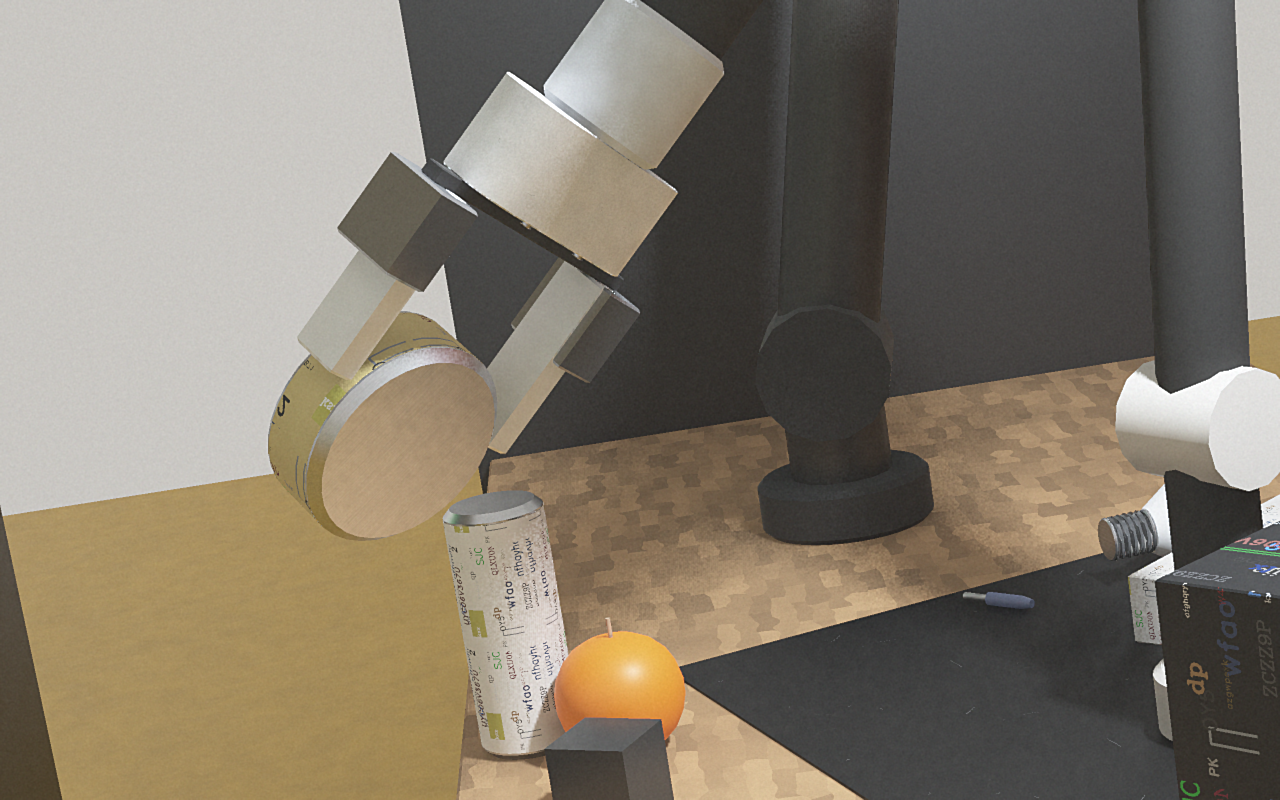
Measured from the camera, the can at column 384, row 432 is 0.9 meters away.
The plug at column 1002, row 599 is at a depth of 1.4 meters.
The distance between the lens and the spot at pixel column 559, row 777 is 1.2 meters.
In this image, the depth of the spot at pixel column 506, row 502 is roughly 1.3 meters.
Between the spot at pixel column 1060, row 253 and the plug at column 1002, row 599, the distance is 0.6 meters.
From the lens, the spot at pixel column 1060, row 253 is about 2.0 meters away.
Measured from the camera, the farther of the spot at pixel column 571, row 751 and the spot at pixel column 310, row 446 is the spot at pixel column 571, row 751.
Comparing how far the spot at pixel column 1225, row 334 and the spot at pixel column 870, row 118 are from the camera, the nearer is the spot at pixel column 1225, row 334.
